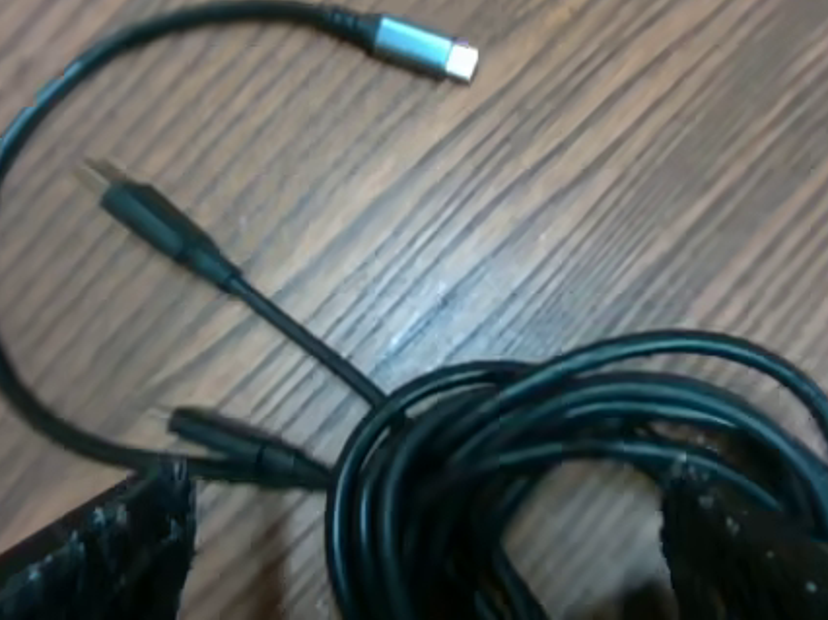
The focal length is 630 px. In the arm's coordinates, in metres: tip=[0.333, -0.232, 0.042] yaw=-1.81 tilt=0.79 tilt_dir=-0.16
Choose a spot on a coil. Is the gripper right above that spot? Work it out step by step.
Coil: at (593, 446)
Going straight down, the gripper lands at: (445, 494)
Gap right in the image ≈ 0.030 m
Gap up in the image ≈ 0.009 m
Image right, in the arm's axes = (cos(yaw), sin(yaw)) = (cos(-1.81), sin(-1.81)) = (-0.237, -0.972)
Image up, in the arm's axes = (-sin(yaw), cos(yaw)) = (0.972, -0.237)
Move = gap right × image right + gap up × image up = 0.030 × (-0.237, -0.972) + 0.009 × (0.972, -0.237) = (0.002, -0.031) m
Target = tip + move = (0.333, -0.232) + (0.002, -0.031) = (0.335, -0.263) m
Length of the move = √(0.002² + (-0.031)²) = 0.031 m
Lined up (within 0.02 m)? 0.031 ≥ 0.02, so no
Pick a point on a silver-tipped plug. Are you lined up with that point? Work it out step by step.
Silver-tipped plug: at (434, 53)
Going straight down, the gripper lands at: (445, 494)
Gap right in the image ≈ -0.004 m
Gap up in the image ≈ 0.111 m
Image right, in the arm's axes = (cos(yaw), sin(yaw)) = (cos(-1.81), sin(-1.81)) = (-0.237, -0.972)
Image up, in the arm's axes = (-sin(yaw), cos(yaw)) = (0.972, -0.237)
Move = gap right × image right + gap up × image up = -0.004 × (-0.237, -0.972) + 0.111 × (0.972, -0.237) = (0.109, -0.022) m
Target = tip + move = (0.333, -0.232) + (0.109, -0.022) = (0.442, -0.254) m
Length of the move = √(0.109² + (-0.022)²) = 0.111 m
Lined up (within 0.02 m)? 0.111 ≥ 0.02, so no
